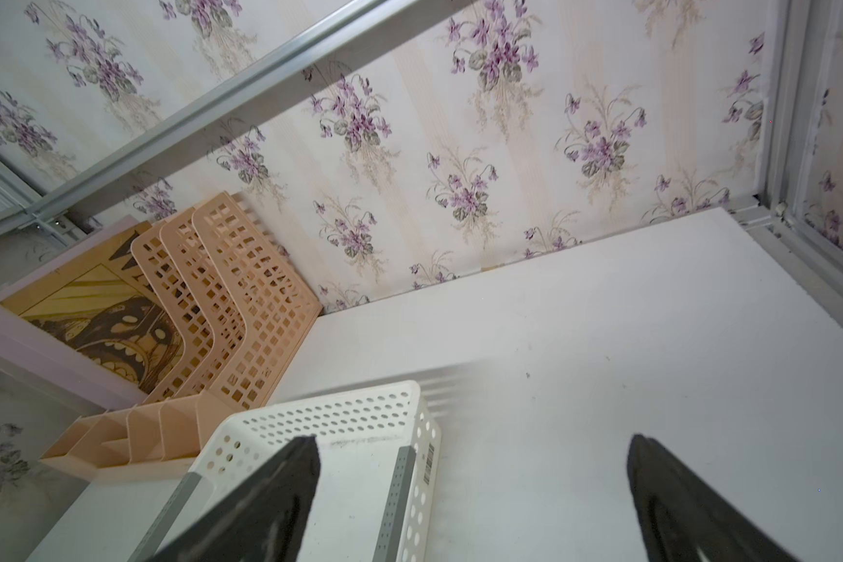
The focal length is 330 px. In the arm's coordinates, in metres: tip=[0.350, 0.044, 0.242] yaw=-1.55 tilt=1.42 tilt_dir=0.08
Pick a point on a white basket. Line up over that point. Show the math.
White basket: at (362, 423)
Where the gripper would land: below the picture
Error right in the picture ≈ -0.229 m
Error up in the picture ≈ 0.176 m
Picture right, in the arm's axes = (cos(yaw), sin(yaw)) = (cos(-1.55), sin(-1.55)) = (0.021, -1.000)
Picture up, in the arm's axes = (-sin(yaw), cos(yaw)) = (1.000, 0.021)
Move = error right · picture right + error up · picture up = -0.229 · (0.021, -1.000) + 0.176 · (1.000, 0.021) = (0.171, 0.233) m
New position = tip + move = (0.350, 0.044) + (0.171, 0.233) = (0.521, 0.277) m
Length of the move = √(0.171² + 0.233²) = 0.289 m
Already lined up (within 0.02 m)? 0.289 ≥ 0.02, so no
